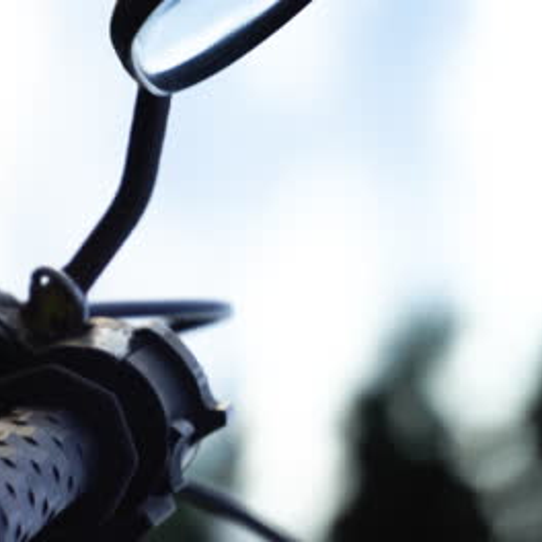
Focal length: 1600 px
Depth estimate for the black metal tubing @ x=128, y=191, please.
98.9cm

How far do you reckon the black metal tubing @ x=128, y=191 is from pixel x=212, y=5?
12.5cm

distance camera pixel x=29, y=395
92.0cm

